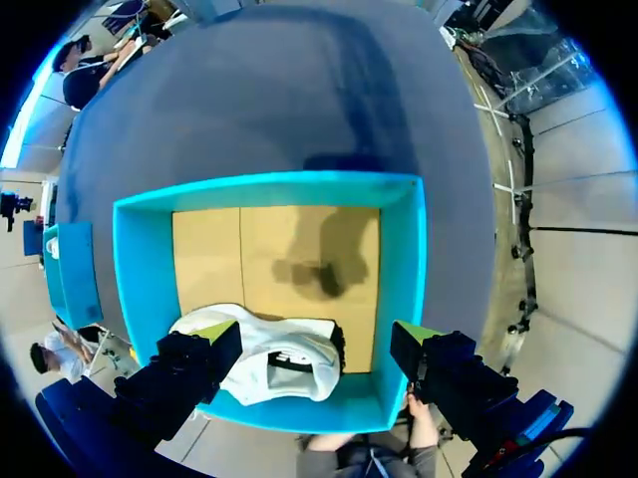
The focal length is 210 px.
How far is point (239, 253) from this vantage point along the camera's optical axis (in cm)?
31.6

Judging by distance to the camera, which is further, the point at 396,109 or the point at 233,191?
the point at 396,109

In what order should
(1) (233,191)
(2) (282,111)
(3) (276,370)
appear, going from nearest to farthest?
(1) (233,191) → (3) (276,370) → (2) (282,111)

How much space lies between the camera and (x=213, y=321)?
27.8 cm

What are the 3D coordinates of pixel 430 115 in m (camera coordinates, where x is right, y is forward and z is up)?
(0.203, 0.287, 0.231)

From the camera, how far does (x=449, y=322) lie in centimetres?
30.4

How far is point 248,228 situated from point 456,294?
365 millimetres

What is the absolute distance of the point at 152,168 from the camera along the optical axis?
322 mm

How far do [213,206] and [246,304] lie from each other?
164 mm

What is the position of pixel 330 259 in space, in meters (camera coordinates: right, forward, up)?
(0.019, 0.309, -0.023)

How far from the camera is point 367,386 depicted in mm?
278

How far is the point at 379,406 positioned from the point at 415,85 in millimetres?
549

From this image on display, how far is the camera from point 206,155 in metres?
0.313

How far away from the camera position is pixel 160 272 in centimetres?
28.6

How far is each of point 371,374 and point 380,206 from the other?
0.923 feet

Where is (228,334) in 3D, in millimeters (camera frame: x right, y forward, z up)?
(-44, 92, -45)

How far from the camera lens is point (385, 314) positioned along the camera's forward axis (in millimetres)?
263

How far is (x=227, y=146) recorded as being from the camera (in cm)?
31.0

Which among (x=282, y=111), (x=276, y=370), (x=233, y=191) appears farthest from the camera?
(x=282, y=111)

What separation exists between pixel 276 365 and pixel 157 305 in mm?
223

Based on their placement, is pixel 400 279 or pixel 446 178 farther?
pixel 446 178
